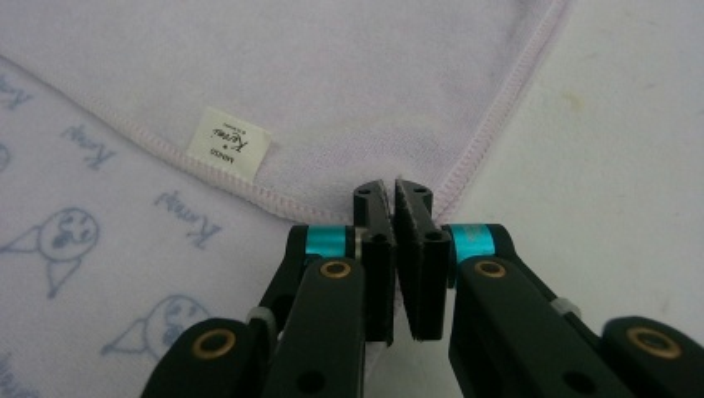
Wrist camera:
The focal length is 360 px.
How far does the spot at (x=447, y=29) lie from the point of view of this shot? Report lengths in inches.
Approximately 7.0 inches.
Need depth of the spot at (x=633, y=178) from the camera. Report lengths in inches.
Approximately 5.2 inches.
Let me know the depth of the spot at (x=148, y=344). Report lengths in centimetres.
Approximately 10.6 centimetres.
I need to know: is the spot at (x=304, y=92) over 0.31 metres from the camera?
No.
